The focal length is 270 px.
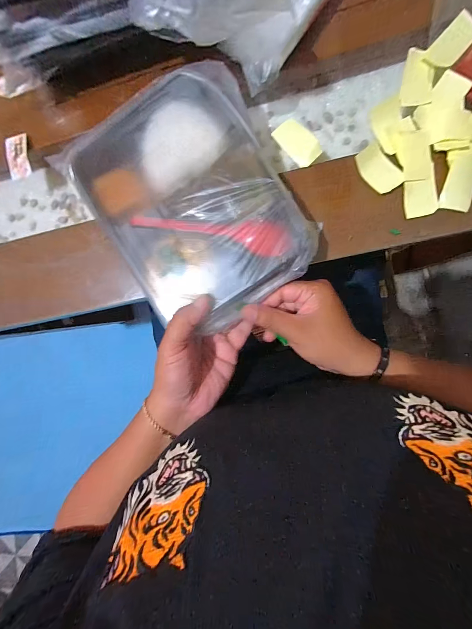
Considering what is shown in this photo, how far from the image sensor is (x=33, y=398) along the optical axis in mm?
1459

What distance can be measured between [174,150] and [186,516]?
309 millimetres

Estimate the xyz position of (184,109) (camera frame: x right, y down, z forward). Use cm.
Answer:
(-5.1, -20.4, 27.2)

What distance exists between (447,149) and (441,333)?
0.830 meters

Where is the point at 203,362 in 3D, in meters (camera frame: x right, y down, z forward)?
(-0.034, 0.049, 0.279)

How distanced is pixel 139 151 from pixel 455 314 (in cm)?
98.3

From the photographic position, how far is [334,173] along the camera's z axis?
297 mm

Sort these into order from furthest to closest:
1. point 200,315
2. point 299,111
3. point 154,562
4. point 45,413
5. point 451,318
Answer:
point 45,413, point 451,318, point 299,111, point 200,315, point 154,562

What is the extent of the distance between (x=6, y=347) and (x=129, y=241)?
4.860ft

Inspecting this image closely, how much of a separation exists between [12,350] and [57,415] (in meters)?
0.464

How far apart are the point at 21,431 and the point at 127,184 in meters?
1.689

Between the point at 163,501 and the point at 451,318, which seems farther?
the point at 451,318

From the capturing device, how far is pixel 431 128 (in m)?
0.277

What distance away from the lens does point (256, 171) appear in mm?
265

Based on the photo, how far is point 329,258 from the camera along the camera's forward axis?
0.990 feet

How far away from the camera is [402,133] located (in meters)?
0.284

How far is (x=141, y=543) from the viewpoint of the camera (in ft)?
0.521

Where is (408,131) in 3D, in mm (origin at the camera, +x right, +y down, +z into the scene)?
(178, -190, 282)

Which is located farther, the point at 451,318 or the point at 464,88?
the point at 451,318

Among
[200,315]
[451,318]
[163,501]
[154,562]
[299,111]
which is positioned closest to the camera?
[154,562]

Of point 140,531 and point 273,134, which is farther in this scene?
point 273,134

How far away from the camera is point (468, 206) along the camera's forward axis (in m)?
0.277

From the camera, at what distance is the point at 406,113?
11.13 inches
